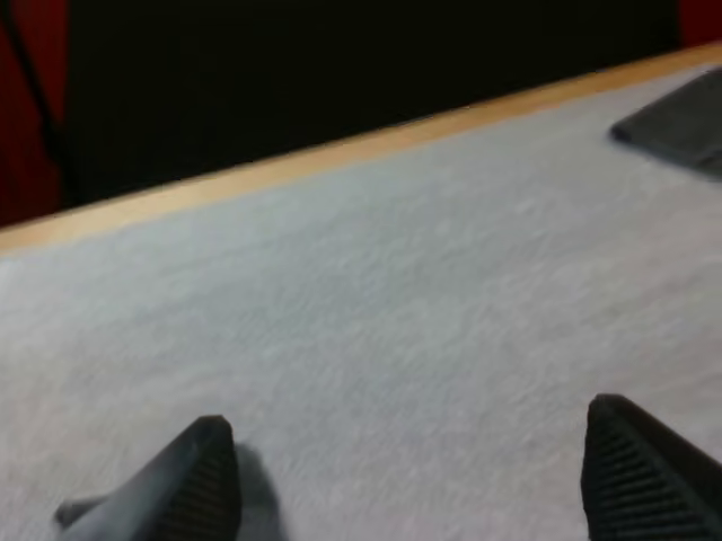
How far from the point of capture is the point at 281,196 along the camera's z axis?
26.48 inches

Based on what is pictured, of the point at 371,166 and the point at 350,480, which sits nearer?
the point at 350,480

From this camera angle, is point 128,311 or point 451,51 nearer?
point 128,311

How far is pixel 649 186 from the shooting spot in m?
0.604

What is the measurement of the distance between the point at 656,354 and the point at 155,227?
0.454 m

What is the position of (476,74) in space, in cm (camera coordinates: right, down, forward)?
(12.5, -25.7, 85.5)

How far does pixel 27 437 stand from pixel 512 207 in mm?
417

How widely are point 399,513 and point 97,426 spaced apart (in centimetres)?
21.6

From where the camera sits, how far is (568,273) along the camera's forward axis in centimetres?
53.5

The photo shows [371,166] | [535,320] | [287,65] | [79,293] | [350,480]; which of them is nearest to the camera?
[350,480]

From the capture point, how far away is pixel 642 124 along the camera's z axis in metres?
0.672

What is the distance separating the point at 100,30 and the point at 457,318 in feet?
1.662

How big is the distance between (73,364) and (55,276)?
0.130 m

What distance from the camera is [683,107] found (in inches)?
27.02

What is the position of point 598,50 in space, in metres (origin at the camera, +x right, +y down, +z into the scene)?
(0.286, -0.299, 0.889)

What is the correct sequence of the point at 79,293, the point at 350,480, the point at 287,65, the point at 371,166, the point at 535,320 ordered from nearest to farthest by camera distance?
the point at 350,480 < the point at 535,320 < the point at 79,293 < the point at 371,166 < the point at 287,65

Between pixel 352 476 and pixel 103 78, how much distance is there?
565 millimetres

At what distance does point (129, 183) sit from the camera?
2.698 feet

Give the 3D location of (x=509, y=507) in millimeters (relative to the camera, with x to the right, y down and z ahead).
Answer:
(73, 124, 379)

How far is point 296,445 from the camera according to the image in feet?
1.412

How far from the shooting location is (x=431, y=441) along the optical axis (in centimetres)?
42.1

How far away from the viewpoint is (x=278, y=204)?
0.663m

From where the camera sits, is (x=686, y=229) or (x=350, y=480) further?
(x=686, y=229)
